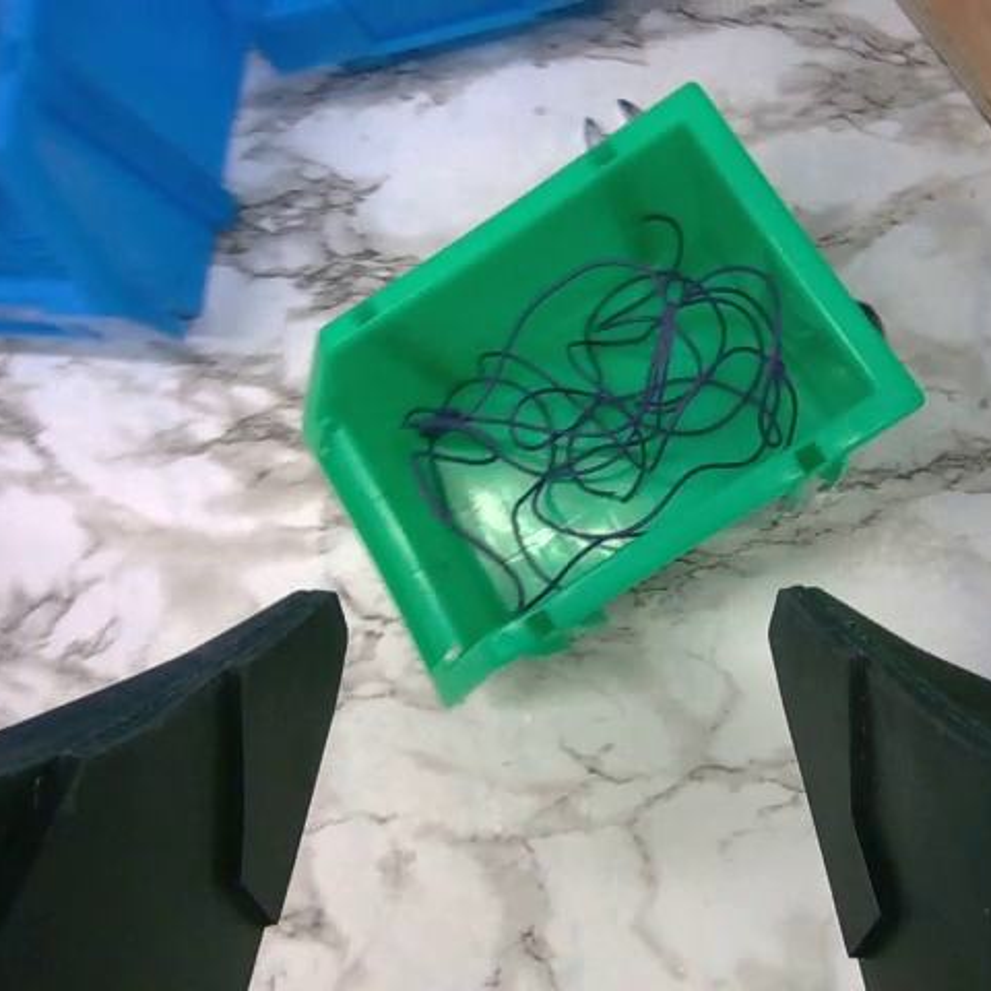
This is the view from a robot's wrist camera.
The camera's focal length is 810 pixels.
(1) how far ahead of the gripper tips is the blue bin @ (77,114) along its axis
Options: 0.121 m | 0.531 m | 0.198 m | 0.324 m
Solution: 0.198 m
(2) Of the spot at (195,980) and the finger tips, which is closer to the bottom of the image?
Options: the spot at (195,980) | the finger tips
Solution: the spot at (195,980)
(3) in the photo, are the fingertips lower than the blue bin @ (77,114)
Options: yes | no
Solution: yes
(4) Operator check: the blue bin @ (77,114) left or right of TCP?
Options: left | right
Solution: left
